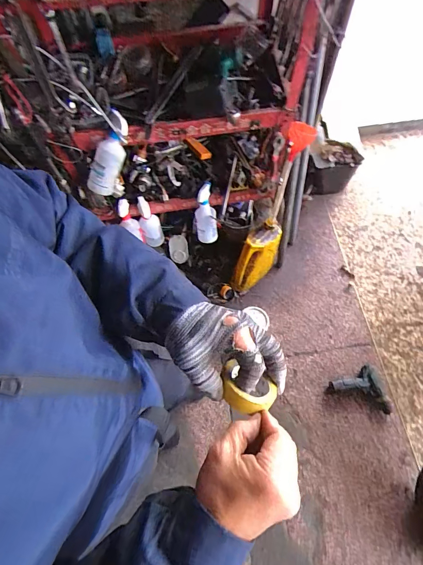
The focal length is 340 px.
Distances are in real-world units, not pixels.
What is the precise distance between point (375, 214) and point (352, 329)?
636 millimetres

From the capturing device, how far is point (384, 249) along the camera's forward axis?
1621 mm

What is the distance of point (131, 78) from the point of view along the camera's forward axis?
39.02 inches

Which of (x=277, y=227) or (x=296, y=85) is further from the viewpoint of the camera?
(x=277, y=227)

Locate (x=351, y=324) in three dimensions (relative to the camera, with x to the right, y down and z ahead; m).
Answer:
(0.611, 0.181, 1.471)

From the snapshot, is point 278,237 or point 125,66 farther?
point 278,237

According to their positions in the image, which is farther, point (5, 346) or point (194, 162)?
point (194, 162)

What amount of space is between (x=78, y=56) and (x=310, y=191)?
47.50 inches

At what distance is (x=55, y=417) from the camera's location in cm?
21.6

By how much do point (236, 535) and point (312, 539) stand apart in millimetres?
1198

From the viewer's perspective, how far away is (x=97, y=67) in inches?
37.96

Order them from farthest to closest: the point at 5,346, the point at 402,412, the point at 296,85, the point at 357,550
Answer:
the point at 402,412 → the point at 357,550 → the point at 296,85 → the point at 5,346

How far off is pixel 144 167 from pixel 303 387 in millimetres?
1041

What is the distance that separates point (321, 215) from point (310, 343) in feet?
2.279

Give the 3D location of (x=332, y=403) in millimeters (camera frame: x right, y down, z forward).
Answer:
(477, 475, 1331)

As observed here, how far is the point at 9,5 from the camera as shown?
610 mm

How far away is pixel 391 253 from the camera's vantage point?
1.609 meters

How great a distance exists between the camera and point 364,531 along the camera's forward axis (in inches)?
46.73

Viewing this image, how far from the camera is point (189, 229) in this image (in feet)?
4.849

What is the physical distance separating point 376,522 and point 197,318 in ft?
4.360

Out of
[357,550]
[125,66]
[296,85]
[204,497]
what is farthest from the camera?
[357,550]

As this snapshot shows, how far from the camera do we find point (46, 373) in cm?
22.1

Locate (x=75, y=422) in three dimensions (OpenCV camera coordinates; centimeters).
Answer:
(-9.3, 9.6, 23.1)
